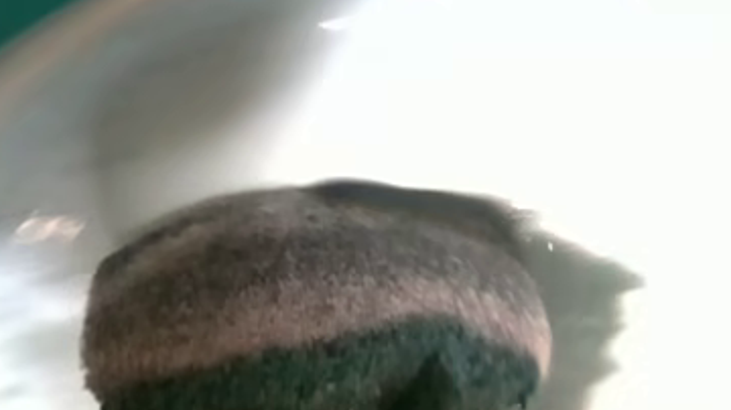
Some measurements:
Q1. Say the depth of the spot at pixel (x=23, y=116). Measure in cm.
A1. ~7.6 centimeters.

Q2. Checking: how far is the spot at pixel (x=453, y=35) from my camera right now (cm)?
A2. ~7.7 centimeters.

Q3. How far does the spot at pixel (x=401, y=177) lie from the point of view of this shot (cm)?
A3. ~8.5 centimeters.

Q4. Is the spot at pixel (x=124, y=163) or the spot at pixel (x=673, y=386) the nearer one?
A4. The spot at pixel (x=124, y=163).

Q5. Determine whether the spot at pixel (x=589, y=256) is positioned at a distance of less than 5.6 centimeters from the camera.
A5. Nope.

Q6. Say the depth of the spot at pixel (x=197, y=331). Measure in cm.
A6. ~8.2 centimeters.

